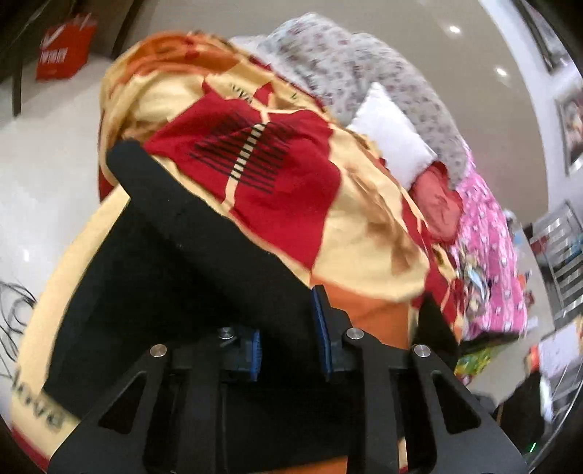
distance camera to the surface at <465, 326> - 749 mm
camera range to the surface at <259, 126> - 234 mm
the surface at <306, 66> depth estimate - 637 mm
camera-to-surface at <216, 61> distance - 308 mm
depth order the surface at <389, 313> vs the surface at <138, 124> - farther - the surface at <389, 313>
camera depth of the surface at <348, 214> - 298 mm
